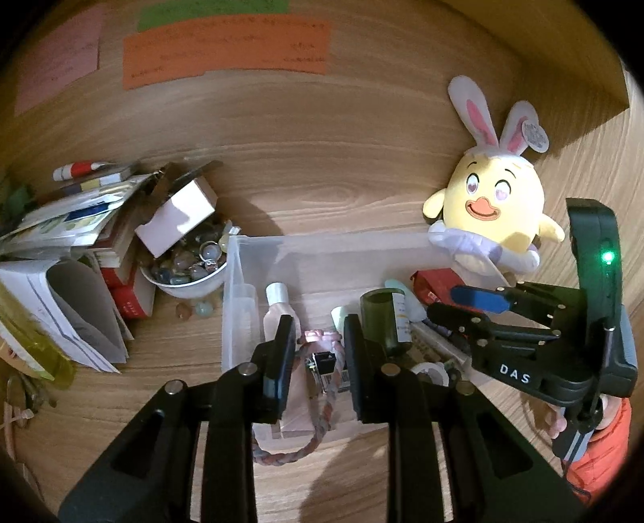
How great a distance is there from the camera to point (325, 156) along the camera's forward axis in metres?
0.269

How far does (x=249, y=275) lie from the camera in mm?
228

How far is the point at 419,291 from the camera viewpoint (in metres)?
0.262

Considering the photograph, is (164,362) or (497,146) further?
(497,146)

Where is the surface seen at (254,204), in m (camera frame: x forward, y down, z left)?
(0.279, -0.066, 0.079)

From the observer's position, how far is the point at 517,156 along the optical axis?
0.760 ft

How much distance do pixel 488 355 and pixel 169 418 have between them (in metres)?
0.152

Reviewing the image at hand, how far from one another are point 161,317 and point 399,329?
0.231 m

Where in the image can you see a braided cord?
[323,428]

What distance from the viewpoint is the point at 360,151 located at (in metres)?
0.277

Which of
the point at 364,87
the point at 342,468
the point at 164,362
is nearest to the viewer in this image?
the point at 342,468

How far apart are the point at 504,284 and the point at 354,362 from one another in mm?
209

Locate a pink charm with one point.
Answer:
(320, 336)

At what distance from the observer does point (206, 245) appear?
0.213 m

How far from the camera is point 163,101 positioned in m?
0.165

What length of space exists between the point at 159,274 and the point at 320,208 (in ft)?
0.681

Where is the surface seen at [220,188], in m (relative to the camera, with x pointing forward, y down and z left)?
(0.251, -0.079, 0.112)

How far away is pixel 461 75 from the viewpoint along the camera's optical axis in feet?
0.736

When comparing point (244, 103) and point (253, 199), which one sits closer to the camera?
point (244, 103)

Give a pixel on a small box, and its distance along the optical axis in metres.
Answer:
(177, 217), 0.181 metres
